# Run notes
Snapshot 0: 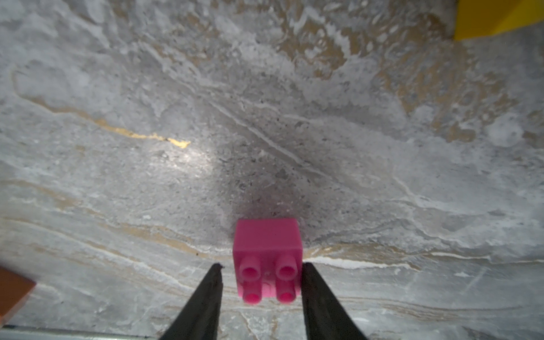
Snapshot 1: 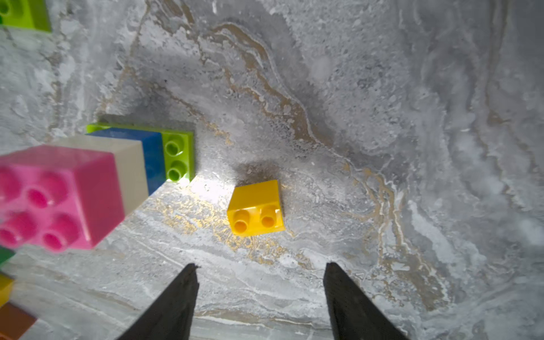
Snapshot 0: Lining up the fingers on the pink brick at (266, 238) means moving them zero centimetres to the right and two centimetres up.
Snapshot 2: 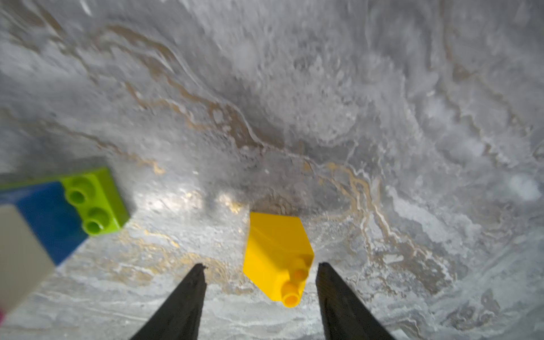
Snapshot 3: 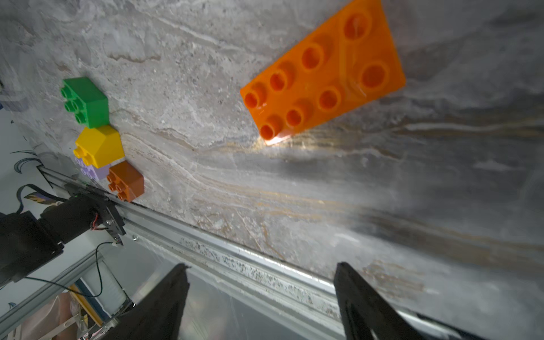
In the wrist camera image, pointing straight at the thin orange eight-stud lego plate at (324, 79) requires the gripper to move up.
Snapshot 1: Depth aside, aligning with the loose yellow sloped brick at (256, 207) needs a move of one centimetre to the left and two centimetres up.
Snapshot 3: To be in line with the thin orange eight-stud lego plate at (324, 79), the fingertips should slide two centimetres to the right.
